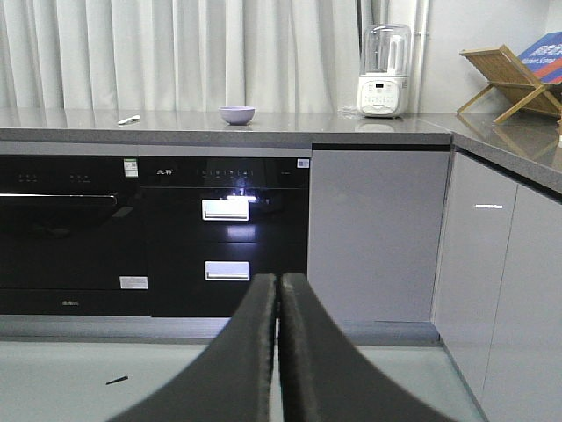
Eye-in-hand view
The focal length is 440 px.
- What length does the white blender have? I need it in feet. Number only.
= 1.2
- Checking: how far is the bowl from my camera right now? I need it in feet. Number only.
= 5.0
